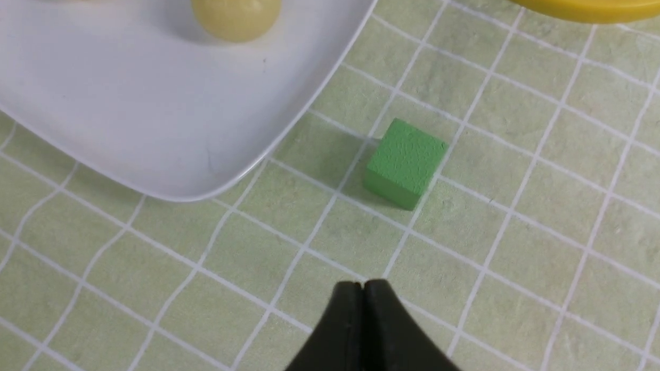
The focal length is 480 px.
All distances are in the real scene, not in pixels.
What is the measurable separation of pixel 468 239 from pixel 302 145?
0.12m

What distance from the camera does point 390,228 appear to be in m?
0.29

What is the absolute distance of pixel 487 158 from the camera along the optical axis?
0.983ft

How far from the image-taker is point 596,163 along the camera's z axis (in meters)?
0.30

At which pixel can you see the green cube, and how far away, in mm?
[405, 162], 261 mm

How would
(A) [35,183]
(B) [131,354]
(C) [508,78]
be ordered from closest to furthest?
(B) [131,354] < (A) [35,183] < (C) [508,78]

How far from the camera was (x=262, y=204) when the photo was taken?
0.29m

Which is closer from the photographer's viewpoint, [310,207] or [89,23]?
[310,207]

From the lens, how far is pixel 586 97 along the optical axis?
1.027ft

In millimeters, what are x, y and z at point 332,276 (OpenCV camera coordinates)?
(1, 52, 276)

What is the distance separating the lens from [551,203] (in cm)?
29.1

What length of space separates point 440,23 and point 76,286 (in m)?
0.28

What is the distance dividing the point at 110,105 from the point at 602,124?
12.29 inches

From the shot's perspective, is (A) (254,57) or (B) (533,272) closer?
(B) (533,272)

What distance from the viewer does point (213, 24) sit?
11.69 inches

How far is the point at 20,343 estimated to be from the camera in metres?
0.27

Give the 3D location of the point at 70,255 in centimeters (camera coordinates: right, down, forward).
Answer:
(-14.8, 4.0, 28.0)

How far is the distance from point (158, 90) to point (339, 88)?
11.5cm
